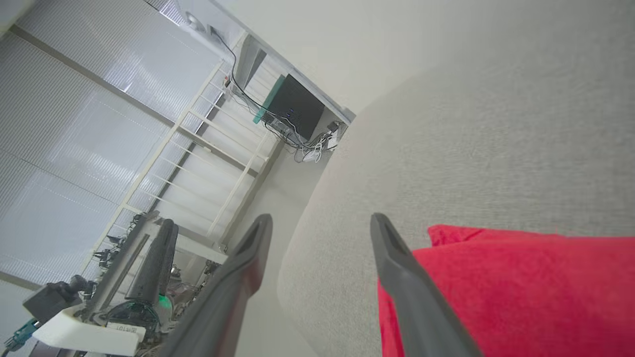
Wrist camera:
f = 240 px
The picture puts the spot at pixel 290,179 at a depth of 7 feet.
